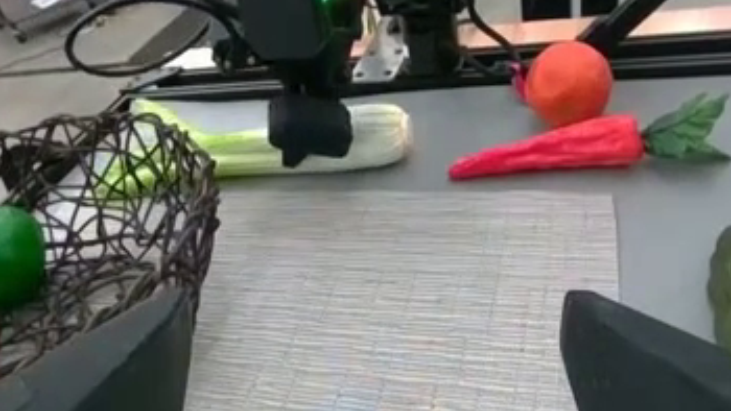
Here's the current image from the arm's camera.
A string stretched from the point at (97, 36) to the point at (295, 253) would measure 139.2 in.
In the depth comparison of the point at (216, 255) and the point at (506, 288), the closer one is the point at (506, 288).
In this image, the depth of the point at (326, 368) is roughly 16.2 in.
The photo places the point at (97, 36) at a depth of 141.7 in.
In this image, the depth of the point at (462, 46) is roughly 27.8 in.
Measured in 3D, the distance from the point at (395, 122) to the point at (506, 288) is 7.6 in.
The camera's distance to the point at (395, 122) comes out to 22.7 in.
